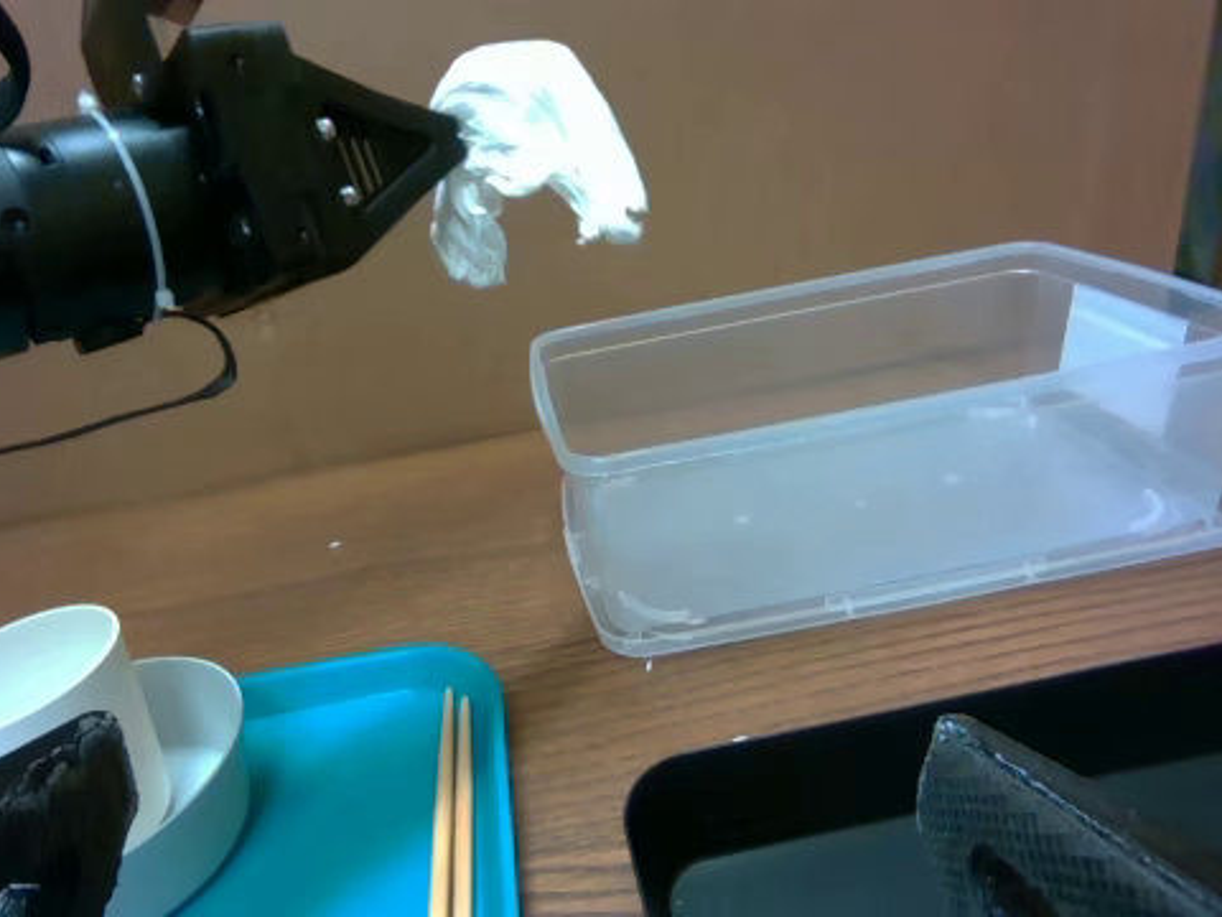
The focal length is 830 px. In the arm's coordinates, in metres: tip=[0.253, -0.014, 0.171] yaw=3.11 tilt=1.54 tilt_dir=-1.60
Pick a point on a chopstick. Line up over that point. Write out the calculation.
Chopstick: at (454, 803)
Where the gripper would land: below the picture
Error right in the picture ≈ -0.060 m
Error up in the picture ≈ 0.156 m
Picture right, in the arm's axes = (cos(yaw), sin(yaw)) = (cos(3.11), sin(3.11)) = (-1.000, 0.032)
Picture up, in the arm's axes = (-sin(yaw), cos(yaw)) = (-0.032, -1.000)
Move = error right · picture right + error up · picture up = -0.060 · (-1.000, 0.032) + 0.156 · (-0.032, -1.000) = (0.055, -0.158) m
Goal = tip + move = (0.253, -0.014) + (0.055, -0.158) = (0.308, -0.172) m
Length of the move = √(0.055² + (-0.158)²) = 0.167 m
Lined up before moving (within 0.02 m)? 0.167 ≥ 0.02, so no
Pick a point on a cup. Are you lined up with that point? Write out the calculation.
Cup: at (47, 671)
Where the gripper would land: below the picture
Error right in the picture ≈ -0.204 m
Error up in the picture ≈ 0.173 m
Picture right, in the arm's axes = (cos(yaw), sin(yaw)) = (cos(3.11), sin(3.11)) = (-1.000, 0.032)
Picture up, in the arm's axes = (-sin(yaw), cos(yaw)) = (-0.032, -1.000)
Move = error right · picture right + error up · picture up = -0.204 · (-1.000, 0.032) + 0.173 · (-0.032, -1.000) = (0.198, -0.180) m
Goal = tip + move = (0.253, -0.014) + (0.198, -0.180) = (0.451, -0.194) m
Length of the move = √(0.198² + (-0.180)²) = 0.268 m
Lined up (within 0.02 m)? 0.268 ≥ 0.02, so no
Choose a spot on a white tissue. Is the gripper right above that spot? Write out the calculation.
White tissue: at (520, 98)
Where the gripper would land: below the picture
Error right in the picture ≈ 0.009 m
Error up in the picture ≈ 0.234 m
Picture right, in the arm's axes = (cos(yaw), sin(yaw)) = (cos(3.11), sin(3.11)) = (-1.000, 0.032)
Picture up, in the arm's axes = (-sin(yaw), cos(yaw)) = (-0.032, -1.000)
Move = error right · picture right + error up · picture up = 0.009 · (-1.000, 0.032) + 0.234 · (-0.032, -1.000) = (-0.016, -0.234) m
Goal = tip + move = (0.253, -0.014) + (-0.016, -0.234) = (0.237, -0.248) m
Length of the move = √((-0.016)² + (-0.234)²) = 0.235 m
Lined up (within 0.02 m)? 0.235 ≥ 0.02, so no
